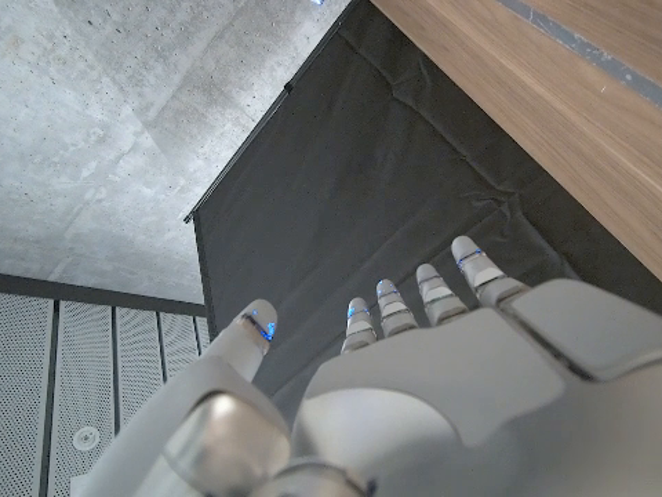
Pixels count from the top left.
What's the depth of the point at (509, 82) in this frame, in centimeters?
43.4 cm.

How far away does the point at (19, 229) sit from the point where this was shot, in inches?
46.8 in.

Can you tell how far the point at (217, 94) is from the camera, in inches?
41.9 in.

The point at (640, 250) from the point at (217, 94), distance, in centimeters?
114.4 cm.

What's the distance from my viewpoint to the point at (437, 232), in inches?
22.6 in.

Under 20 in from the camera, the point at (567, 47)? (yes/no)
Yes.

